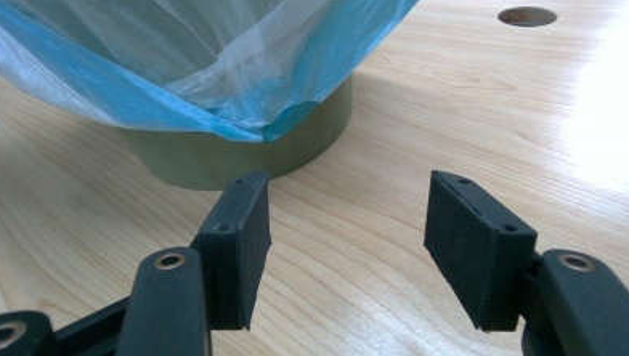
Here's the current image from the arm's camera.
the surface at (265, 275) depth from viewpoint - 17 cm
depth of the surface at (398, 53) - 31 cm
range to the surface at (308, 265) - 17 cm
